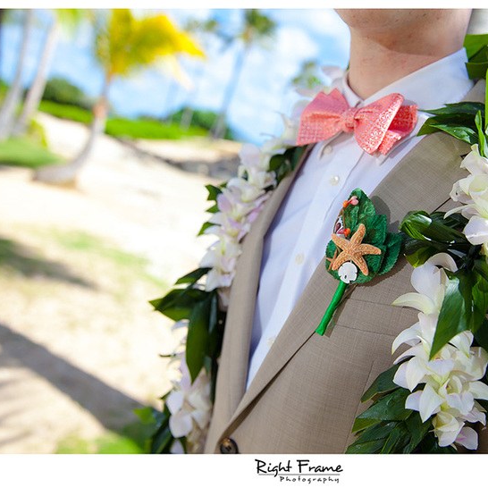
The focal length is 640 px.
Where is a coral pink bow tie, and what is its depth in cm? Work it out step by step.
Position in the image: (359, 120)
Opposite edges: (300, 120), (416, 122)
Span in pixels = sqrt((416 - 300)**2 + (122 - 120)**2) = 116 px
Actual span ~ 10.8 cm
Distance = focal length * actual span / span in pixels = 640 * 10.8 / 116 = 59.6 cm
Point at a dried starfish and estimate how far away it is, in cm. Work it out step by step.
Position in the image: (354, 250)
Opposite edges: (331, 264), (377, 248)
Span in pixels = sqrt((377 - 331)**2 + (264 - 248)**2) = 49 px
Actual span ~ 4.1 cm
Distance = focal length * actual span / span in pixels = 640 * 4.1 / 49 = 53.6 cm
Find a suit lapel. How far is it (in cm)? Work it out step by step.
Position in the image: (310, 307)
Opposite edges: (224, 430), (482, 84)
Span in pixels = sqrt((482 - 224)**2 + (430 - 84)**2) = 432 px
Actual span ~ 37.1 cm
Distance = focal length * actual span / span in pixels = 640 * 37.1 / 432 = 55.0 cm
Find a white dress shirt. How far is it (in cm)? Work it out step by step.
Position in the image: (329, 194)
Opposite edges: (248, 384), (463, 49)
Span in pixels = sqrt((463 - 248)**2 + (384 - 49)**2) = 398 px
Actual span ~ 37.9 cm
Distance = focal length * actual span / span in pixels = 640 * 37.9 / 398 = 60.9 cm
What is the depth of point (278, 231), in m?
0.666
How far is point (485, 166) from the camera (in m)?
0.485
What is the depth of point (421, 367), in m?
0.487
